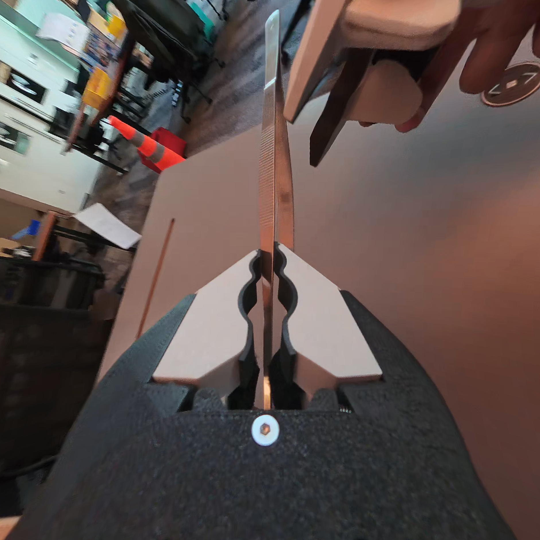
Pixel (486, 320) lies at roughly 15 centimeters from the camera.
Measured from the camera, the closer of pixel (219, 128) and pixel (522, 340) is pixel (522, 340).
The picture puts pixel (19, 18) at a depth of 430 centimeters.
Depth comparison of pixel (535, 87) and pixel (16, 146): the farther is pixel (16, 146).
The distance separating pixel (19, 18) and pixel (219, 128) is roughly 593 centimeters.
